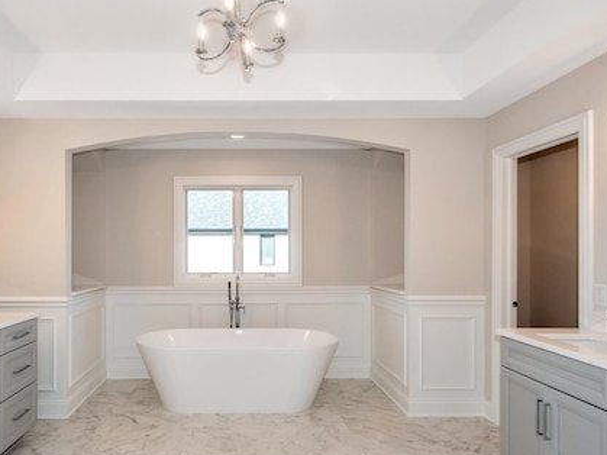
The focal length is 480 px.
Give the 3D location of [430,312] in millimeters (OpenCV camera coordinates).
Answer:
(1006, 683, 4009)

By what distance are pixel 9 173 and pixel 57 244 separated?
0.69 m

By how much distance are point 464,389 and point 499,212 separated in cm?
144

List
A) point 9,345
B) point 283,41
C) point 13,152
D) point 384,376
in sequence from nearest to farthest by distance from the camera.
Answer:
point 283,41
point 9,345
point 13,152
point 384,376

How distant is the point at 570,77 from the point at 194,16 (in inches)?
88.0

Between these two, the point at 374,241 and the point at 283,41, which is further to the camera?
the point at 374,241

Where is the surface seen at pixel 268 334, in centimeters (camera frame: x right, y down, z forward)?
(-35, 102, 455)

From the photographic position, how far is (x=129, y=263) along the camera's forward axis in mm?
4817

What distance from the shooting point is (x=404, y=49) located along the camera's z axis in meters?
3.44

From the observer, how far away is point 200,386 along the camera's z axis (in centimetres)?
372

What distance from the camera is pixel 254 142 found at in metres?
4.85

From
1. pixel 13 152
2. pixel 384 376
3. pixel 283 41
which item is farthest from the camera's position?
pixel 384 376

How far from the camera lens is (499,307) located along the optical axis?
3.87 metres

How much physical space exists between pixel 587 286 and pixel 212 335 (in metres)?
2.97

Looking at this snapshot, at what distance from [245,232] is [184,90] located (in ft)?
6.68

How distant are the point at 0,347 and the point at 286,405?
214 centimetres

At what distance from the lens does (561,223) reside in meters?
4.87

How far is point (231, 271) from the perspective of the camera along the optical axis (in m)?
5.02

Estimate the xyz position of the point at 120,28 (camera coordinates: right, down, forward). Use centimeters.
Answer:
(-113, -123, 283)

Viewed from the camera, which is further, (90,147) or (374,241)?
(374,241)

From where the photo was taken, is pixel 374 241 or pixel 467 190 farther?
pixel 374 241

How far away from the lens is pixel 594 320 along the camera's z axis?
2.79m

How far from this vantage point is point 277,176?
502cm
